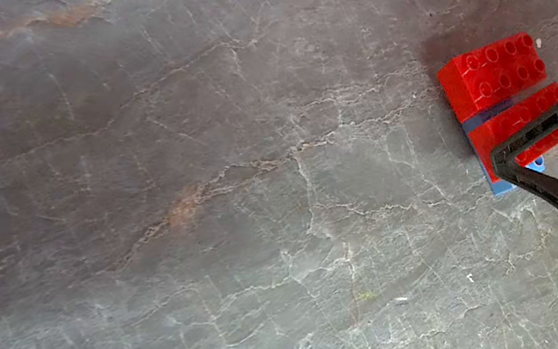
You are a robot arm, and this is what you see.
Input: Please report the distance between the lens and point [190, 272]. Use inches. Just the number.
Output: 9.1
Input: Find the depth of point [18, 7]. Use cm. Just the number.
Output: 25.0
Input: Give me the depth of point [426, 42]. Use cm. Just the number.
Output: 29.4
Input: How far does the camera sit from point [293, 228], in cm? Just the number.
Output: 24.6
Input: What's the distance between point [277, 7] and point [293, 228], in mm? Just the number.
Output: 119
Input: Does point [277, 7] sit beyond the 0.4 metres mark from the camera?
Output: no
